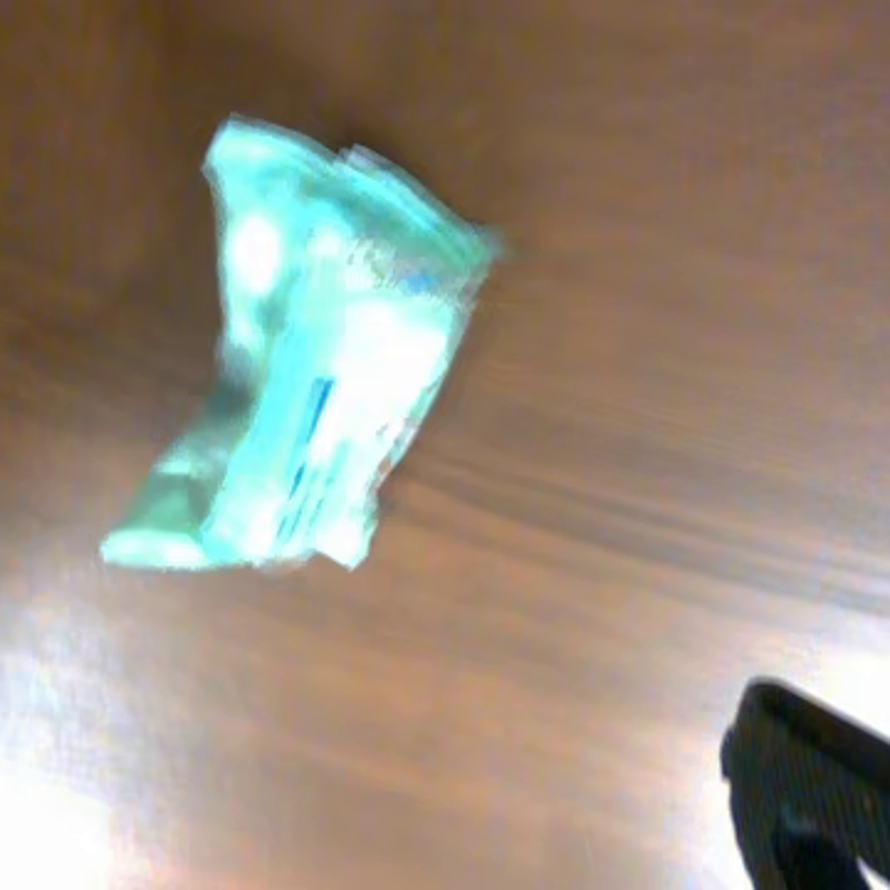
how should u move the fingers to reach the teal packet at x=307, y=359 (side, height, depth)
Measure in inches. left: 0.4, up: 0.2, forward: 4.5
